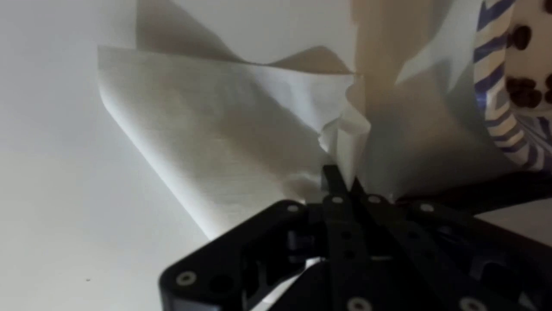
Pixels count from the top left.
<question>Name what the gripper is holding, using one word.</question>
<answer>Paper</answer>
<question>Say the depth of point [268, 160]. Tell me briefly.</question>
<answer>The camera sees point [268, 160] at a depth of 16.4 cm.</answer>
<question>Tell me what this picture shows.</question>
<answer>A black gripper is pinching a thin white sheet on a pale surface, next to a striped dish with small dark brown pieces in it.</answer>
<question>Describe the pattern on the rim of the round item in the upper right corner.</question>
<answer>It has blue and white stripes.</answer>
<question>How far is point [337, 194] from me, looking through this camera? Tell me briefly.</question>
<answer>The depth of point [337, 194] is 13.4 cm.</answer>
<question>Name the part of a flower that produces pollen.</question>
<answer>The anther</answer>
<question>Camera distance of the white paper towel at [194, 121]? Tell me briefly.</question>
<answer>The estimated depth of the white paper towel at [194, 121] from the camera is 15.3 cm.</answer>
